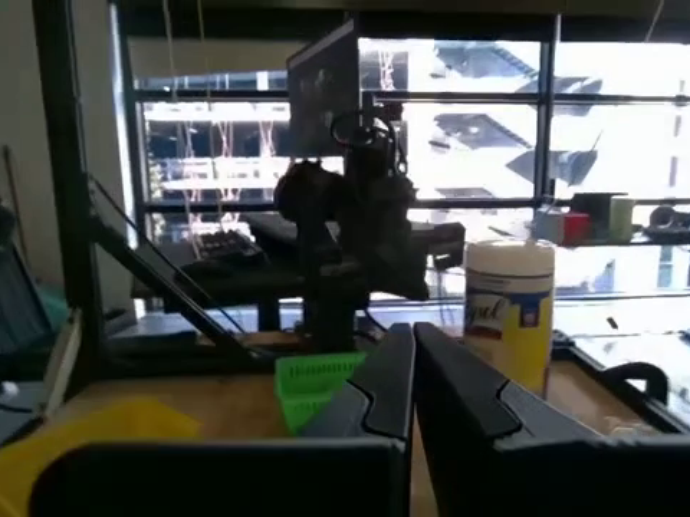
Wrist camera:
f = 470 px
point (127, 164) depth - 324.9cm
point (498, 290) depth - 51.4cm
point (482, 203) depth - 352.4cm
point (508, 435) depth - 5.7cm
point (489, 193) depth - 351.2cm
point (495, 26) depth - 321.0cm
